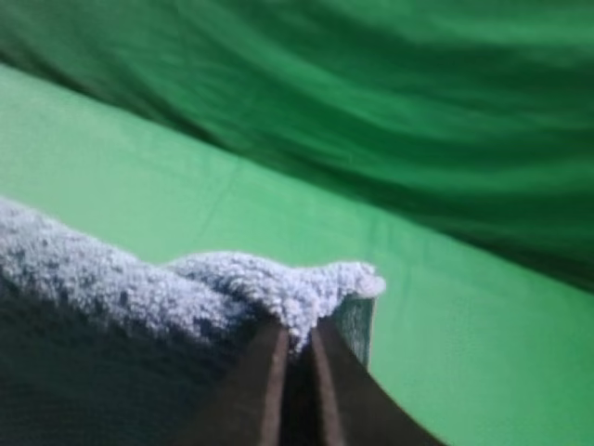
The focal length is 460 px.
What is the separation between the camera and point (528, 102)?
1.267ft

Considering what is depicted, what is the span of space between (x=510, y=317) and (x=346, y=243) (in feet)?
0.596

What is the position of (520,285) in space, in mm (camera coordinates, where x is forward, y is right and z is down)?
(489, 237, 77)

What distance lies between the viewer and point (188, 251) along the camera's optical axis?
1.638 ft

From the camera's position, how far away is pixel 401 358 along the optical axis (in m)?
0.445

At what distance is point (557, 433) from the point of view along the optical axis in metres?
0.414

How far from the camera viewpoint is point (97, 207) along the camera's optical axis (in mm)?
524

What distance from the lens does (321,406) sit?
3.06 inches

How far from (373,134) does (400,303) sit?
0.591ft

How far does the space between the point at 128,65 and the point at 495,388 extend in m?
0.545

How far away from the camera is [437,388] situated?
16.97 inches

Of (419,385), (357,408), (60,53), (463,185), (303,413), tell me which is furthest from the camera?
(60,53)

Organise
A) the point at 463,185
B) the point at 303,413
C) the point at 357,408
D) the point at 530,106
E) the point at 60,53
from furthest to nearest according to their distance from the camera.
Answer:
the point at 60,53 → the point at 463,185 → the point at 530,106 → the point at 303,413 → the point at 357,408

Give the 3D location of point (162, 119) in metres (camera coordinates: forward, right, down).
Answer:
(0.604, -0.174, -0.122)

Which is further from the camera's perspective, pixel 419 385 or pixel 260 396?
pixel 419 385

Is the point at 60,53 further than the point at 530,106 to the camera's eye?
Yes

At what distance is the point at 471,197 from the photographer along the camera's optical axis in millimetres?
501

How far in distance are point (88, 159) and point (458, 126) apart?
1.388ft

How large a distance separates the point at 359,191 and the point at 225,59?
0.704 ft

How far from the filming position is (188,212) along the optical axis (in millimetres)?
525

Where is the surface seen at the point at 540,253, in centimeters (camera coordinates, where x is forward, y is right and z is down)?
(51.8, 27.4, 4.6)

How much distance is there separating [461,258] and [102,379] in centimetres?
44.3
